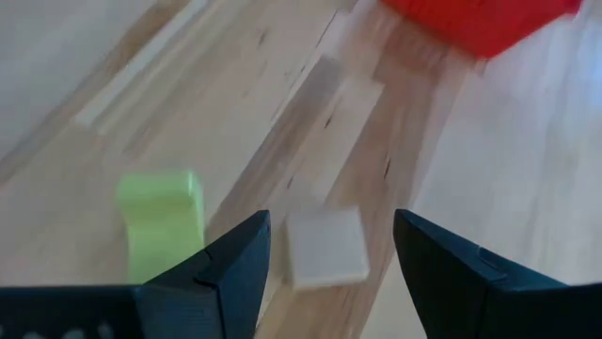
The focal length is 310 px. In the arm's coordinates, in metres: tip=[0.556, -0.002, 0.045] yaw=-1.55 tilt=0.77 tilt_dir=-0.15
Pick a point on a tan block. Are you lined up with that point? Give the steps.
Tan block: pixel (326, 247)
Where the gripper would land if lowered straight down: (312, 242)
Offset right in the picture ≈ 0.007 m
Offset up in the picture ≈ -0.002 m
Picture right, in the arm's axes = (cos(yaw), sin(yaw)) = (cos(-1.55), sin(-1.55)) = (0.021, -1.000)
Picture up, in the arm's axes = (-sin(yaw), cos(yaw)) = (1.000, 0.021)
Move = offset right × picture right + offset up × picture up = 0.007 × (0.021, -1.000) + (-0.002) × (1.000, 0.021) = (-0.002, -0.007) m
New position = tip + move = (0.556, -0.002) + (-0.002, -0.007) = (0.554, -0.009) m
Length of the move = √((-0.002)² + (-0.007)²) = 0.007 m
Lined up (within 0.02 m)? 0.007 < 0.02, so yes
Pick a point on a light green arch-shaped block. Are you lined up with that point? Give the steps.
Light green arch-shaped block: pixel (162, 221)
Where the gripper would land if lowered straight down: (312, 242)
Offset right in the picture ≈ -0.067 m
Offset up in the picture ≈ 0.003 m
Picture right, in the arm's axes = (cos(yaw), sin(yaw)) = (cos(-1.55), sin(-1.55)) = (0.021, -1.000)
Picture up, in the arm's axes = (-sin(yaw), cos(yaw)) = (1.000, 0.021)
Move = offset right × picture right + offset up × picture up = -0.067 × (0.021, -1.000) + 0.003 × (1.000, 0.021) = (0.002, 0.067) m
New position = tip + move = (0.556, -0.002) + (0.002, 0.067) = (0.558, 0.065) m
Length of the move = √(0.002² + 0.067²) = 0.067 m
Lined up (within 0.02 m)? 0.067 ≥ 0.02, so no
